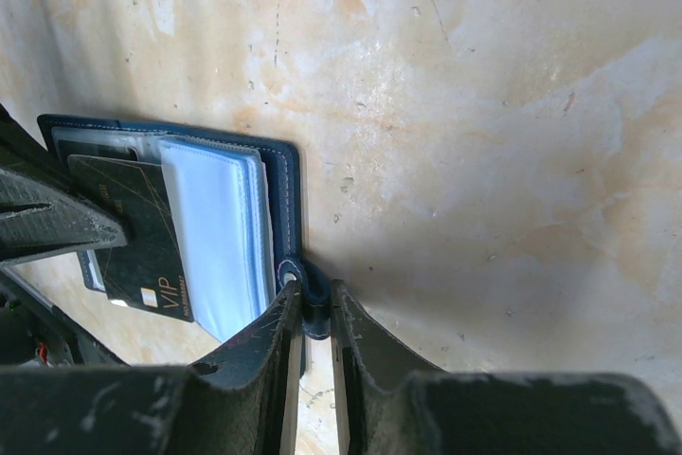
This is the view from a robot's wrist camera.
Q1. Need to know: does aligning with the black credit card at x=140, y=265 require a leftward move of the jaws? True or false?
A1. true

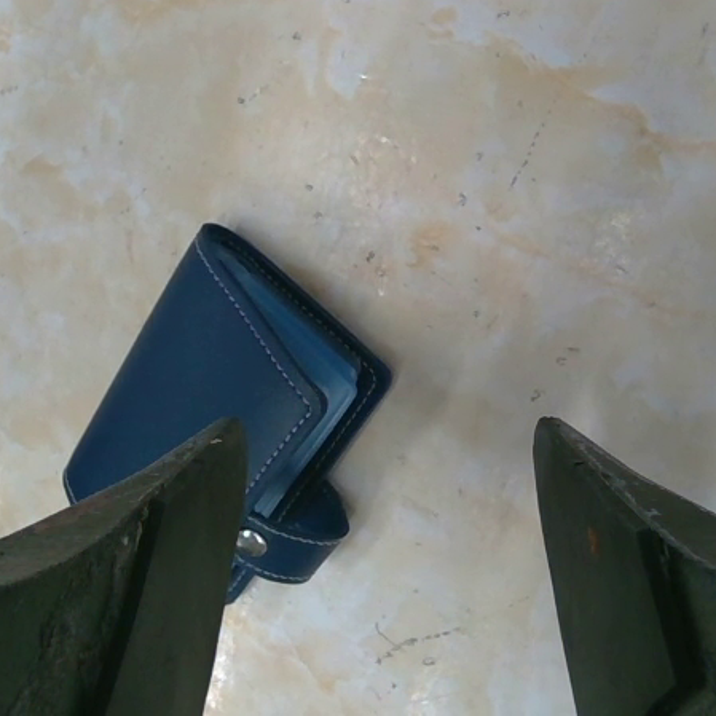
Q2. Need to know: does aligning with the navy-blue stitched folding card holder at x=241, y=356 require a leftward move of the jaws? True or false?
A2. true

